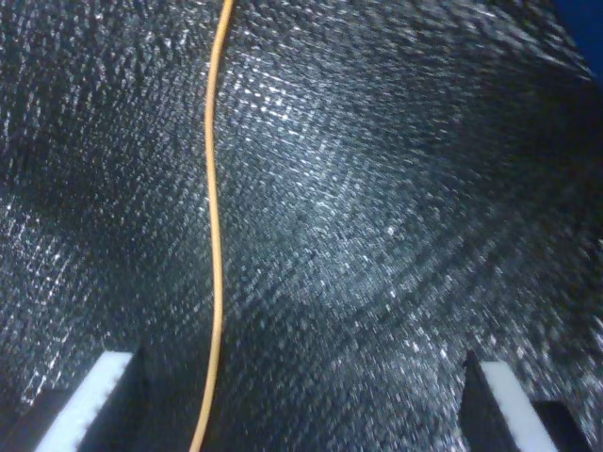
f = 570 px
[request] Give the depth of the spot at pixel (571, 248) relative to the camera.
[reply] The camera is 40.7cm from the spot at pixel (571, 248).
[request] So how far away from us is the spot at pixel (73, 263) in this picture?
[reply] Roughly 42.9cm.
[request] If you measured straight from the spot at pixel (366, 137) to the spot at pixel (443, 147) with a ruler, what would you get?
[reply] Around 5.8cm, point to point.
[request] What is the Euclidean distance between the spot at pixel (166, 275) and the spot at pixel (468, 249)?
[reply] About 22.0cm, straight-line.
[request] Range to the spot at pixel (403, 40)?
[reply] The spot at pixel (403, 40) sits about 45.4cm away.
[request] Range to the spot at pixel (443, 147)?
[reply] Maybe 43.4cm.
